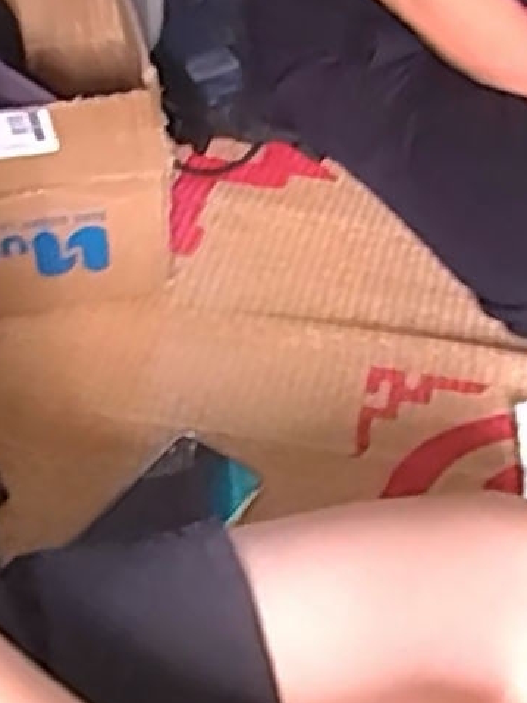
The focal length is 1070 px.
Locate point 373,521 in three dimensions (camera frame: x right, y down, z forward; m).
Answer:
(0.057, 0.087, 0.561)

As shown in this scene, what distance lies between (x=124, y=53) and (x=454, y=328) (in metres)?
0.35

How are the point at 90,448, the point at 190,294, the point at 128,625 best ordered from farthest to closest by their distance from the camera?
1. the point at 190,294
2. the point at 90,448
3. the point at 128,625

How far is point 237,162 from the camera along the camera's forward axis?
101.1 centimetres

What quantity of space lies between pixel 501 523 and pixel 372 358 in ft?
1.01

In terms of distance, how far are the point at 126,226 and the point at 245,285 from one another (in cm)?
12.7

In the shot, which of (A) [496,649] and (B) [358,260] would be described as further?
(B) [358,260]

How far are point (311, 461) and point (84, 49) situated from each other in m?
0.38

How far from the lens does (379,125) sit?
0.90m

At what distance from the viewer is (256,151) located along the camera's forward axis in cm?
101.3

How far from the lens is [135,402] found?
2.743ft

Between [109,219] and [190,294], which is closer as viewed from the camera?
[109,219]

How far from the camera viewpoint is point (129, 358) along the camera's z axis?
0.87 m

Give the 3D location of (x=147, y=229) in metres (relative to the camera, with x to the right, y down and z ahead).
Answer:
(-0.091, -0.096, 0.841)

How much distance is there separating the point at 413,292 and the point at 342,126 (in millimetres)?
165

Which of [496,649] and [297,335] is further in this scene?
[297,335]

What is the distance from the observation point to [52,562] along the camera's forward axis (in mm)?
526

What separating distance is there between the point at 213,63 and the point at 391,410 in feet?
1.34

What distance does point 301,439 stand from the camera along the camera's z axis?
810 millimetres

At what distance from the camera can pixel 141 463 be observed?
0.80 meters

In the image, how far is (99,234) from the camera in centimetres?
82.8

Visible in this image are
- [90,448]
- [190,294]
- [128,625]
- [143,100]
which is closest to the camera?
[128,625]

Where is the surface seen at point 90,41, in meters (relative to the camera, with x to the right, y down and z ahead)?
(-0.142, -0.253, 0.865)
